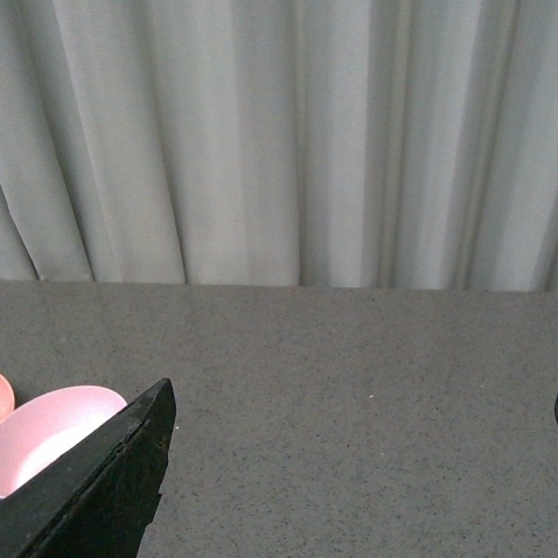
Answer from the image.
Measured from the camera, the plate at <49, 425> is 44 centimeters away.
Measured sideways from the fingers, the position of the plate at <49, 425> is 27 centimeters to the left.
